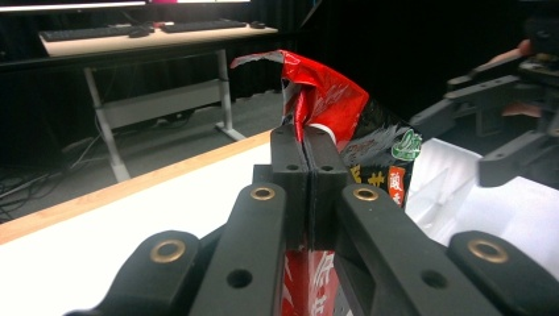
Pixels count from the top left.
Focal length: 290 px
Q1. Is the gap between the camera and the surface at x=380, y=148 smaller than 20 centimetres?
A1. Yep

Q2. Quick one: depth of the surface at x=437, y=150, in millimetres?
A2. It's 409 millimetres away.

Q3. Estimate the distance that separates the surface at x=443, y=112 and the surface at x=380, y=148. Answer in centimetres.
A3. Roughly 11.8 centimetres.

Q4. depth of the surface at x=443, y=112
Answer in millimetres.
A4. Close to 226 millimetres.

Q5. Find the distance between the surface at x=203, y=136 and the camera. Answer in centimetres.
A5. It's about 201.8 centimetres away.

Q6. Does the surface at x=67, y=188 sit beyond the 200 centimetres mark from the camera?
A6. Nope

